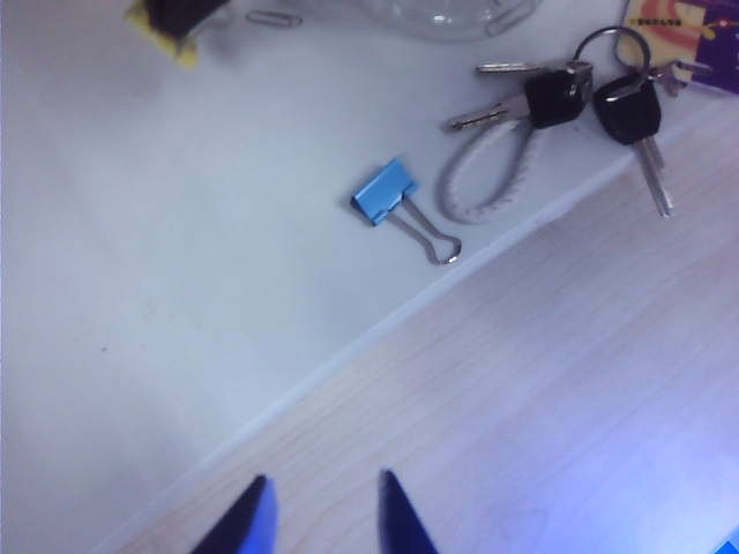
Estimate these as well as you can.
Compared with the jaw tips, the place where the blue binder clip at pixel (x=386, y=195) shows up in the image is higher.
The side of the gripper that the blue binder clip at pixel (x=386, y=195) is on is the right.
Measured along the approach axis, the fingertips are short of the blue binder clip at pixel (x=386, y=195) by 138mm.
